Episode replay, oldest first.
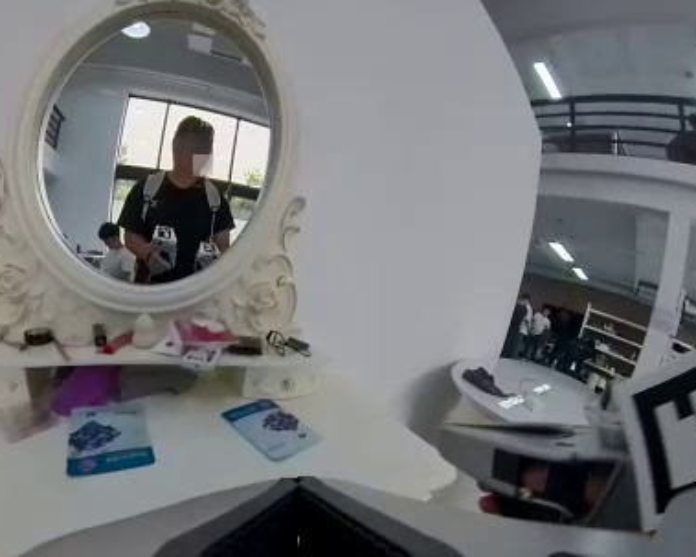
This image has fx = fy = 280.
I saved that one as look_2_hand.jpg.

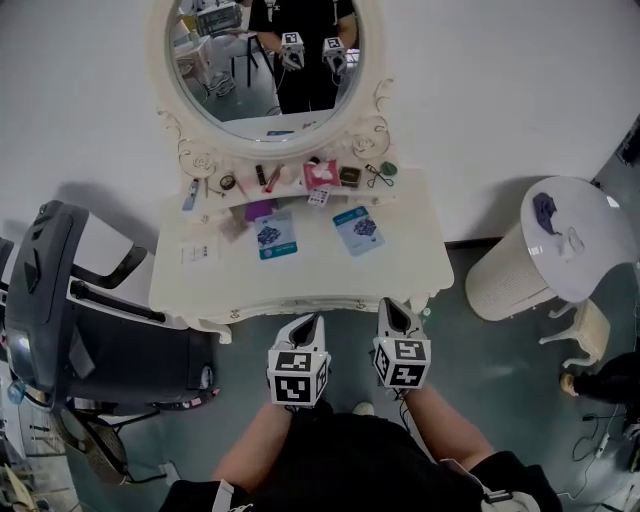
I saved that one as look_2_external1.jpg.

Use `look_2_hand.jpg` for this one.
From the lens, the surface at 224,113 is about 50.2 centimetres away.
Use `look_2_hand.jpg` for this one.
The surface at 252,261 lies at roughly 55.3 centimetres from the camera.
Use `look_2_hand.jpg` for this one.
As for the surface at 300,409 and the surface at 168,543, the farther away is the surface at 300,409.
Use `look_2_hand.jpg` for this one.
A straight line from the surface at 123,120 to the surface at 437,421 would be 150.7 centimetres long.
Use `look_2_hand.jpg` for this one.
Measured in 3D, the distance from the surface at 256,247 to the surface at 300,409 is 33.6 centimetres.
